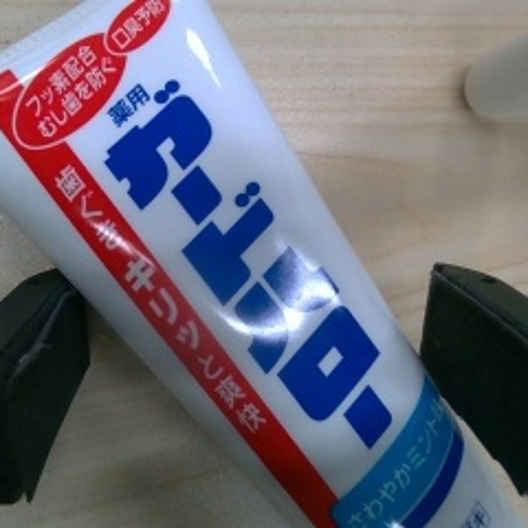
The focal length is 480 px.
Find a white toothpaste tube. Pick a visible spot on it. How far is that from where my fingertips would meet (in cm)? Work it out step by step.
Where the fingertips would meet: at (249, 295), depth ~ 11.4 cm
White toothpaste tube: at (106, 126), depth ~ 7.9 cm
Forward = object depth - fingertip depth = 7.9 - 11.4 = -3.5 cm
Right of the fingertips ~ -2.7 cm
Down from the fingertips ~ -3.0 cm
Straight-line distance = sqrt(forward**2 + right**2 + down**2) = sqrt((-3.5)**2 + (-2.7)**2 + (-3.0)**2) = 5.3 cm
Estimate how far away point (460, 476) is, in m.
0.076
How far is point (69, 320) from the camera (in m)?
0.080
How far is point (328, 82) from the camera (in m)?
0.114
